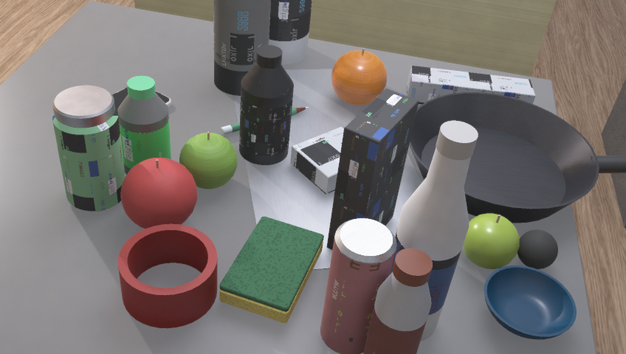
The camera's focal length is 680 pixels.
Input: Of the two, the bottle @ (401, 306) and the box @ (373, 161), which is closest to the camera?
Output: The bottle, it seems.
Input: Of the two, the point at (567, 124) and the sponge @ (272, 269), which is closest to the camera?
Output: The sponge @ (272, 269), it seems.
Input: Of the two, the point at (618, 63) and the point at (441, 65), which is closest to the camera?
Output: The point at (441, 65), it seems.
Input: Of the two, the point at (254, 9) and the point at (395, 169), which is closest to the camera?
Output: The point at (395, 169), it seems.
Input: Of the two, the point at (208, 7) and the point at (385, 189), which is closest to the camera?
Output: The point at (385, 189), it seems.
